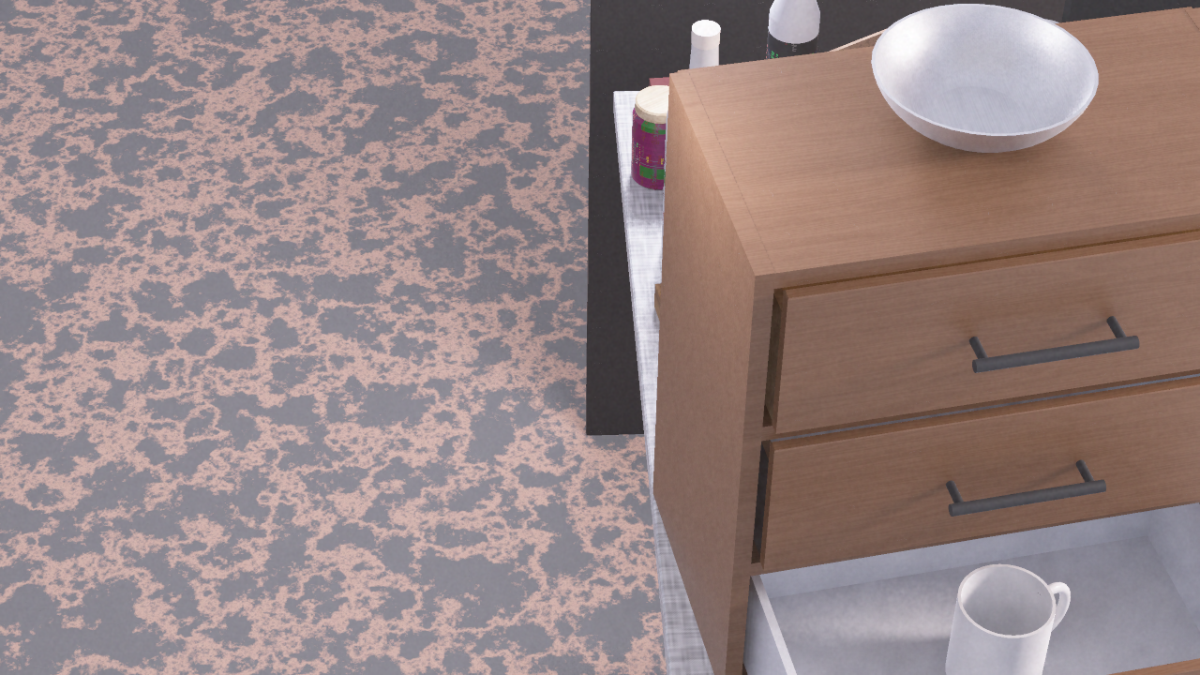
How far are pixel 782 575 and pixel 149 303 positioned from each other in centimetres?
200.6

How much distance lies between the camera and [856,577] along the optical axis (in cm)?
220.8

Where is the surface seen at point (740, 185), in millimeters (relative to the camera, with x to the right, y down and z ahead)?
(114, -123, 1868)

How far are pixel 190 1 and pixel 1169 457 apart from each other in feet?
9.840

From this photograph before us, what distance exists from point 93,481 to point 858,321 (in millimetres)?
2066

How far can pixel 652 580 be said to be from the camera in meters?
3.477

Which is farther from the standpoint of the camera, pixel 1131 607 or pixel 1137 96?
pixel 1131 607

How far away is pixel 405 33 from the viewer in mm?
4532

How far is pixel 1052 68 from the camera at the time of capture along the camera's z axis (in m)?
1.950

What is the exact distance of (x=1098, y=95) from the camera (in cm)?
196.5

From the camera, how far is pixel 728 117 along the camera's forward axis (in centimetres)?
193.5

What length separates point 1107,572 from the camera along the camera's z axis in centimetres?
223.0

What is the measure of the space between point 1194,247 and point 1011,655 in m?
0.423

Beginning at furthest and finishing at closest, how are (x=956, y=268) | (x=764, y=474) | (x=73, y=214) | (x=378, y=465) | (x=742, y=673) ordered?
(x=73, y=214) → (x=378, y=465) → (x=742, y=673) → (x=764, y=474) → (x=956, y=268)

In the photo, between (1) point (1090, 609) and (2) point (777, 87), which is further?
(1) point (1090, 609)

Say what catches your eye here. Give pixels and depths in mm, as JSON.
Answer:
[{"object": "bowl", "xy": [983, 76], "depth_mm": 1973}]

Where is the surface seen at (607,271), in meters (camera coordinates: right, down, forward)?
(0.011, -0.100, 3.474)

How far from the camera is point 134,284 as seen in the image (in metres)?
3.966
